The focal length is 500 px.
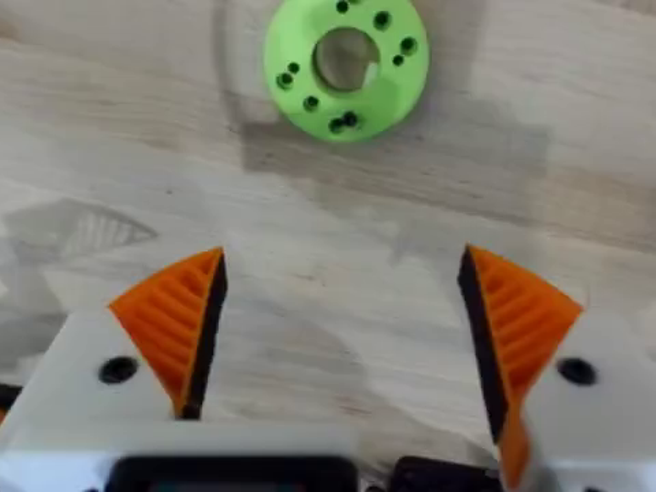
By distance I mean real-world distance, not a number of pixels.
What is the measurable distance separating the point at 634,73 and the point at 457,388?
0.260 m

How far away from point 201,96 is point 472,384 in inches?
11.81

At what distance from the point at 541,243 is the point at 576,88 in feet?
0.342

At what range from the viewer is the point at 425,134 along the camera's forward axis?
305 millimetres

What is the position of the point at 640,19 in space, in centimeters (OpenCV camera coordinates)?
(17.0, -12.4, 26.9)

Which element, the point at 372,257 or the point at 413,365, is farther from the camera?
the point at 413,365

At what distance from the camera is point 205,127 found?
31.0cm

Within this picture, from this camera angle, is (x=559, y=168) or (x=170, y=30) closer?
(x=170, y=30)

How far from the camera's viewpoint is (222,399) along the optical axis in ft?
1.405

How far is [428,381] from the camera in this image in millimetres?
407

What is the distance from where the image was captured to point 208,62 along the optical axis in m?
0.291

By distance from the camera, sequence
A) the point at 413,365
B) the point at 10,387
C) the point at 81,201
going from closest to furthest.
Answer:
the point at 81,201 < the point at 413,365 < the point at 10,387

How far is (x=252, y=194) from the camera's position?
33.1 cm

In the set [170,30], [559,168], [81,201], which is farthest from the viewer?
[81,201]

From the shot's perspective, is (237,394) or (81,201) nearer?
(81,201)

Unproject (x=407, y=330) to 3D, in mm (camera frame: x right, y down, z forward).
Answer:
(61, 64, 381)

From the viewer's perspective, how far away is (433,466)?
17.75 inches

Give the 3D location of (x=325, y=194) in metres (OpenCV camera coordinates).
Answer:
(-0.001, -0.034, 0.328)

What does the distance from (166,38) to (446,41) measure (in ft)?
0.522

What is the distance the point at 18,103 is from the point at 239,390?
26.5 cm

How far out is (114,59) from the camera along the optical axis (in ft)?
0.959

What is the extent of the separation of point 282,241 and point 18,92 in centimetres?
18.6

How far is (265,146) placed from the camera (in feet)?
1.029
